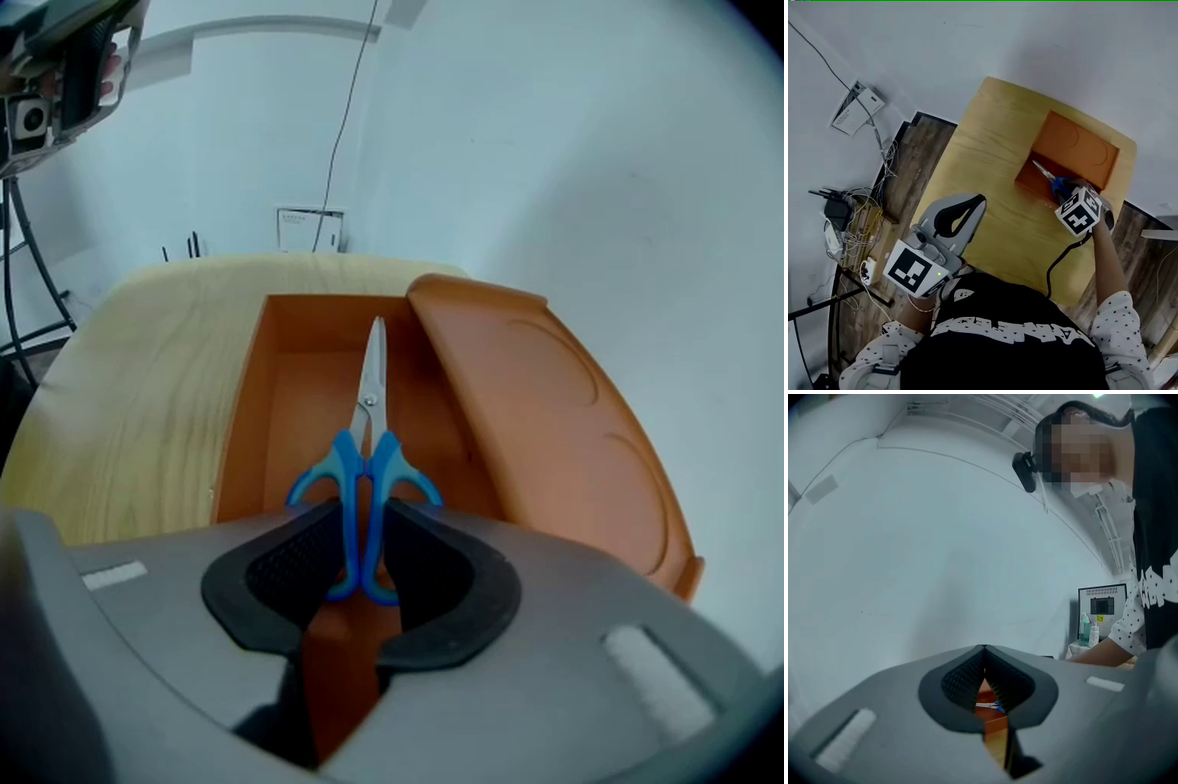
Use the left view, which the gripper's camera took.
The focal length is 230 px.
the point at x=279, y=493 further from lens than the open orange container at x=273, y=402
no

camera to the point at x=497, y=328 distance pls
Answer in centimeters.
It's about 15.7cm away.

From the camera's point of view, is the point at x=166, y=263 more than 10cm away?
yes

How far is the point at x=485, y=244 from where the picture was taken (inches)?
Close to 14.5in.

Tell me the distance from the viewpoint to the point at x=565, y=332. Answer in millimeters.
It's about 177mm away.

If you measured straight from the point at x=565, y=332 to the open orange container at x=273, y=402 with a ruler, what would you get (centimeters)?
My estimate is 24.3cm.

